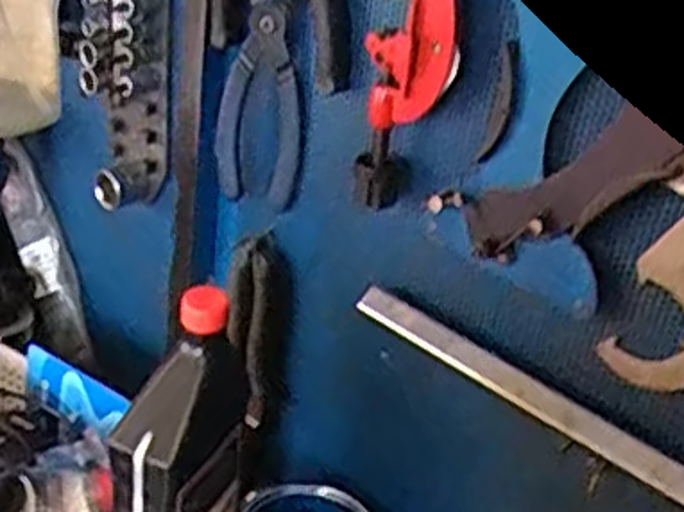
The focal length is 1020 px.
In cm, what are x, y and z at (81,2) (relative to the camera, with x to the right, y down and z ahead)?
(-19.1, -18.6, 75.0)

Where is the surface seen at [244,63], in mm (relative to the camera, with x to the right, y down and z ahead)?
(-64, -126, 674)

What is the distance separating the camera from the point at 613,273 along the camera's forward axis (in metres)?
0.558

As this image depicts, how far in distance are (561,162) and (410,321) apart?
14.6 centimetres

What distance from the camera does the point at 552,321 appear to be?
586 mm

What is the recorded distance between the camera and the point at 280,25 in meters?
0.650

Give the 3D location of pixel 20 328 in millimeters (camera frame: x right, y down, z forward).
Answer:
(-293, 66, 912)

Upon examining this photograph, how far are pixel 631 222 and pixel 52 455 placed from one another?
1.518 ft

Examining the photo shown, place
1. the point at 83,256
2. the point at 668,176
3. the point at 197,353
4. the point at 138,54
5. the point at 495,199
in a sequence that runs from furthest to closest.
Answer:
the point at 83,256 → the point at 138,54 → the point at 197,353 → the point at 495,199 → the point at 668,176

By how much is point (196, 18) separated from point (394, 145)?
17.8 cm

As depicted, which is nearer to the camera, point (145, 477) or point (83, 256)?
point (145, 477)

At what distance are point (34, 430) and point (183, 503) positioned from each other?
0.699ft

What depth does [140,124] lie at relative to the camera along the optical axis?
0.778m

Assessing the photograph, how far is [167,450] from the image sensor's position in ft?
2.053

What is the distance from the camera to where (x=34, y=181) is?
3.004ft

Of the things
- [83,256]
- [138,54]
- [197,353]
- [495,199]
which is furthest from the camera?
[83,256]

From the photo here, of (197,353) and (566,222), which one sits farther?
(197,353)

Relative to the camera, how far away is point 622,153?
20.86 inches

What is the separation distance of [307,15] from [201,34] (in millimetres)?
93

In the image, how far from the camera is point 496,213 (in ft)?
1.880

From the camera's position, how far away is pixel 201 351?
0.649 meters

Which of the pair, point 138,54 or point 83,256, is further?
point 83,256

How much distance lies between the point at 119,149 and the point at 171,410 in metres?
0.256
